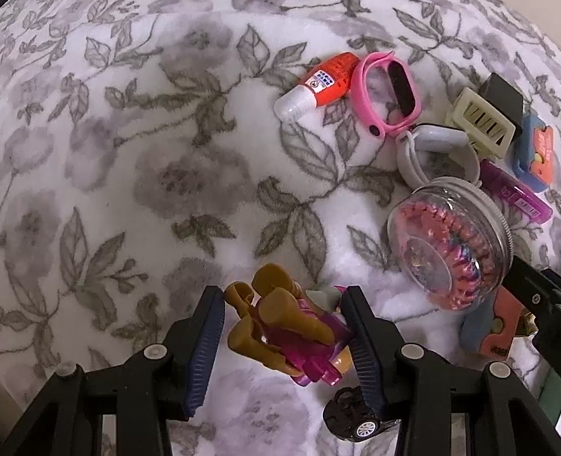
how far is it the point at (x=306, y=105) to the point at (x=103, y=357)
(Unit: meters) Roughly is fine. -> about 0.21 meters
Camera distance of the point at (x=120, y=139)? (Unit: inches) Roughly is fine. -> about 8 inches
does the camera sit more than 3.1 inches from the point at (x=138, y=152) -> yes
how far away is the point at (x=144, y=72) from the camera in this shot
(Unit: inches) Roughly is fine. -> about 8 inches
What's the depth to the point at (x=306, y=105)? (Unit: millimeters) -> about 188 millimeters
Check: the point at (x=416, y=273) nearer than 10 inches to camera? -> yes
